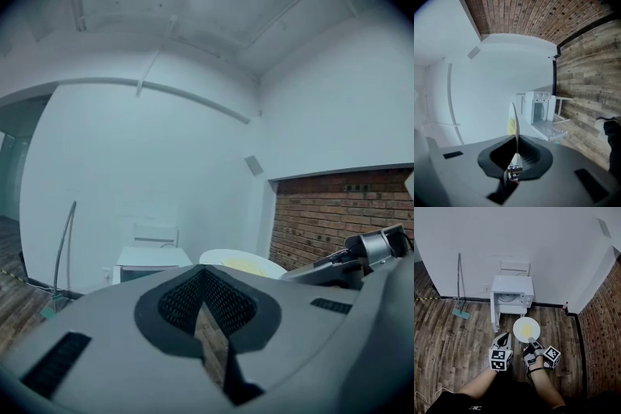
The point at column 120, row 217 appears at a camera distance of 79.7cm.
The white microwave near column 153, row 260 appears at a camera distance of 64.1cm.
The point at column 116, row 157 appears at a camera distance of 75.6cm.
